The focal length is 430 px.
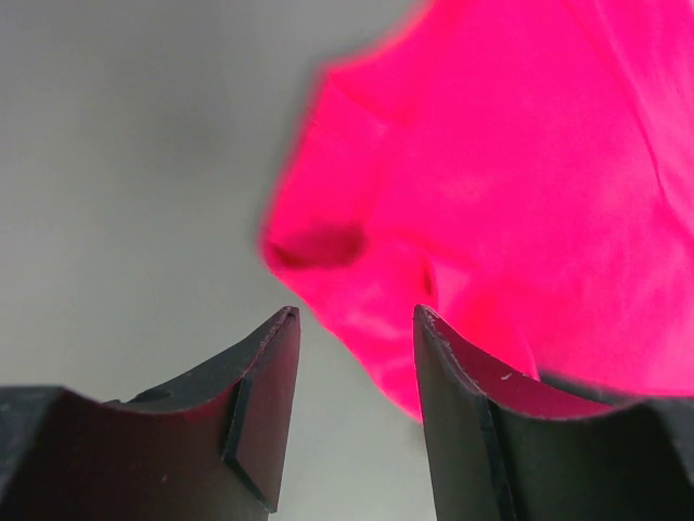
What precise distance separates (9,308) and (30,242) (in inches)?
1.32

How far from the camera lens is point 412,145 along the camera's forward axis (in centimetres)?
22.9

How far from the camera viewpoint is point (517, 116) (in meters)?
0.247

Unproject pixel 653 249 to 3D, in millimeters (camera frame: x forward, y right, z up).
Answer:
(328, 235, 9)

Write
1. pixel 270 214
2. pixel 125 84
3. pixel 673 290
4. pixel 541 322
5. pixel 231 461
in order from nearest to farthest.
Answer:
pixel 231 461
pixel 125 84
pixel 270 214
pixel 541 322
pixel 673 290

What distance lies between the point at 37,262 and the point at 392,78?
0.627 ft

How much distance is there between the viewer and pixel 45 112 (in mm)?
177

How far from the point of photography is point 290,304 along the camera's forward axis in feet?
0.787

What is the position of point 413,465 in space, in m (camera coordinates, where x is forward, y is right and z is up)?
(0.310, 0.045, -0.150)

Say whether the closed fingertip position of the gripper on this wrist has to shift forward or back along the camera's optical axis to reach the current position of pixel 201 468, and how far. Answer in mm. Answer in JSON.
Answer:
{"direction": "back", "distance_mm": 89}

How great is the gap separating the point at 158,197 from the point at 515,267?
218 millimetres

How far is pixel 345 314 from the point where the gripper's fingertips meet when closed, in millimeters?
101

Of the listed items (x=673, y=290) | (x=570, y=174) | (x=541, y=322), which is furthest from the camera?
(x=673, y=290)

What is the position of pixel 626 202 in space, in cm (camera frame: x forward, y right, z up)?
(30.0, 19.6, 4.2)

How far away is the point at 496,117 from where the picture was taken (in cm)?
24.2

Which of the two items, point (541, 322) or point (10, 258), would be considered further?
point (541, 322)

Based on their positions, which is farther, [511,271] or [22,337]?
[511,271]

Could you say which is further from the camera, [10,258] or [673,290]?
[673,290]

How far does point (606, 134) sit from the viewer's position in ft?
0.904

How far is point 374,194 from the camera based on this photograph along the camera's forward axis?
0.230 meters

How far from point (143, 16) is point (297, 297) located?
151mm

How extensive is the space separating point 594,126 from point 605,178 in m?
0.038

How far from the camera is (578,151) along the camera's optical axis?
0.891ft

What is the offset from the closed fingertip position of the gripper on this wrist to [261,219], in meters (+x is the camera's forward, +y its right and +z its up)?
(0.071, -0.048, 0.041)

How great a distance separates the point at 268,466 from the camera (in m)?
0.100

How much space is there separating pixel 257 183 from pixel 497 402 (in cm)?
17.6

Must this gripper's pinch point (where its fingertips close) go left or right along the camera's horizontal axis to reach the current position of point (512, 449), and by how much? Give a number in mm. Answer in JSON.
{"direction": "right", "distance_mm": 20}
